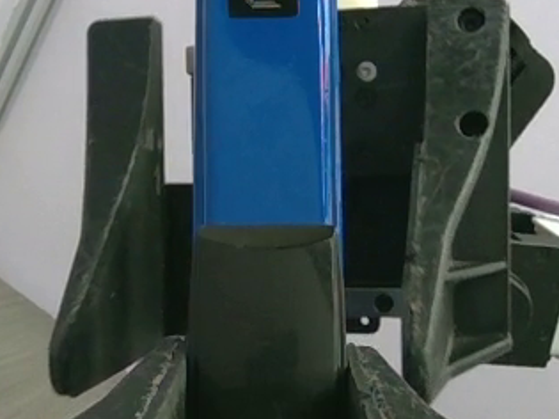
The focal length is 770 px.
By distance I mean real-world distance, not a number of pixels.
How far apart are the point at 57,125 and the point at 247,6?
786 millimetres

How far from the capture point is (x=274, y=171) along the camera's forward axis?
0.138 metres

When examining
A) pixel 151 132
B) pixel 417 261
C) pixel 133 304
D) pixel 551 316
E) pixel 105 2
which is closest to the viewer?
pixel 417 261

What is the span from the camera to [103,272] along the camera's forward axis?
0.601ft

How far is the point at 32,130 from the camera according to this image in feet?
2.950

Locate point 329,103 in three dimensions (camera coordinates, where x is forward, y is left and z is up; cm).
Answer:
(14.3, -0.9, 1.9)

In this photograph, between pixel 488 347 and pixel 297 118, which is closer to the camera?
pixel 297 118

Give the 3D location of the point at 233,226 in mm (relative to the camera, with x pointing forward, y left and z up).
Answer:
(134, 8, -3)

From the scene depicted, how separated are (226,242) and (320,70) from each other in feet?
0.125

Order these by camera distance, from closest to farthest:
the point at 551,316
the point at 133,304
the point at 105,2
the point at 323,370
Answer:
the point at 323,370 → the point at 133,304 → the point at 551,316 → the point at 105,2

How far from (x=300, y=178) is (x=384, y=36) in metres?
0.108

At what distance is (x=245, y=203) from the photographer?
0.137 meters

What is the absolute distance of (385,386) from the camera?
0.116m

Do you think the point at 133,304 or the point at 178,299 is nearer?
the point at 133,304

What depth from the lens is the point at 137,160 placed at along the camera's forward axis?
0.704 ft

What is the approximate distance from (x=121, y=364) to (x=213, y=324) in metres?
0.072

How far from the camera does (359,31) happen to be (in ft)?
0.767

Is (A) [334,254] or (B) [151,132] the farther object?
(B) [151,132]

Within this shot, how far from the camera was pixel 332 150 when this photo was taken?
0.464ft

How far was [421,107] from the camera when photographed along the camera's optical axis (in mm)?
230

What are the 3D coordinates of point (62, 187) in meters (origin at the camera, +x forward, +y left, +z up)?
(0.889, 0.250, 0.024)

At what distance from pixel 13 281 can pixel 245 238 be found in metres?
0.838

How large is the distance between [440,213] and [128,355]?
8.6 centimetres
